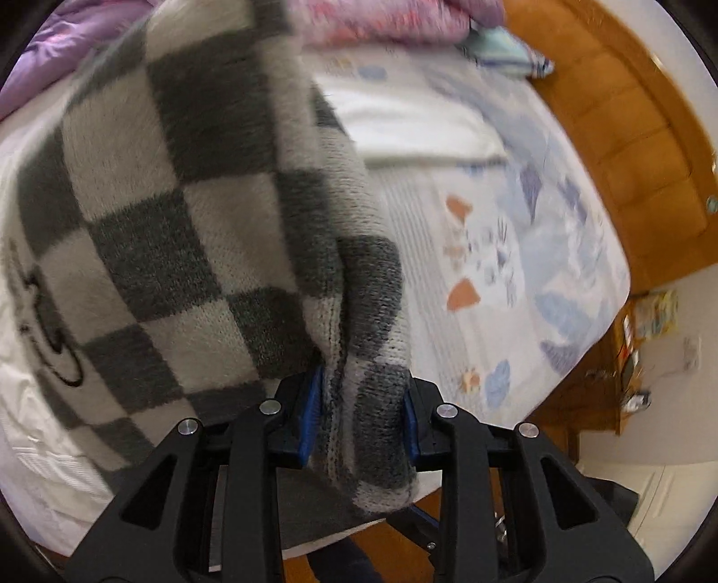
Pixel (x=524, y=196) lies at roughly 43.1 cm from the camera.
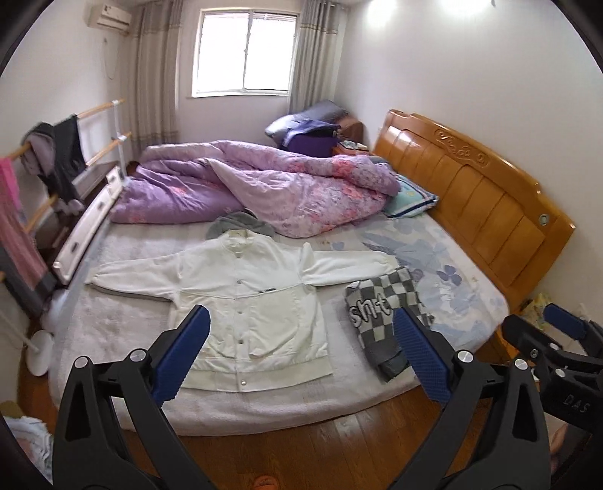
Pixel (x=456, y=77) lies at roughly 108.1 cm from the camera.
